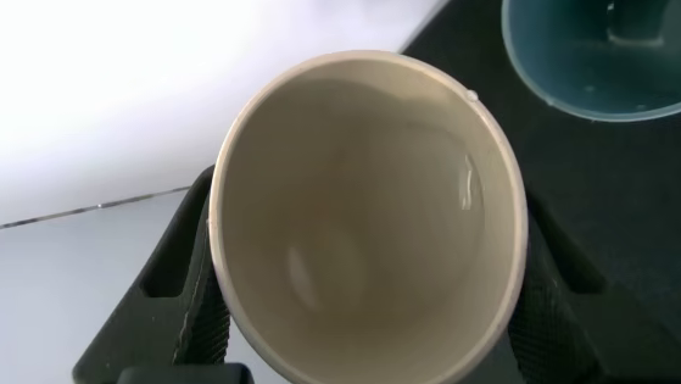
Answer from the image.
[request] How far off is point (145, 96) from whoever took this picture? No need to be exact. Spell it out.
[reply] Two hundred fifty-eight millimetres.
[request] what is distance of point (369, 151) to the camera
No need to be exact. Spell it out.
[reply] One hundred twenty-one millimetres.
[request] What distance is point (123, 268) from the camera at? No need to be exact. Spell it out.
[reply] Three hundred twenty-nine millimetres.
[request] Which is farther from the spot the photo was taken from, point (653, 244) or point (457, 220)?
[reply] Point (653, 244).
[request] Check whether point (124, 187) lies at a greater depth than point (674, 29). Write 1 for yes and 0 for no.
[reply] 1
[request] How far would I have to move to get from point (653, 244) to point (457, 220) in a straight line? No need to be exact. Spell it out.
[reply] One hundred fifty-seven millimetres.
[request] Straight-line distance, point (123, 268) to point (369, 151)? No need to be exact. Spell it out.
[reply] Two hundred ninety-six millimetres.
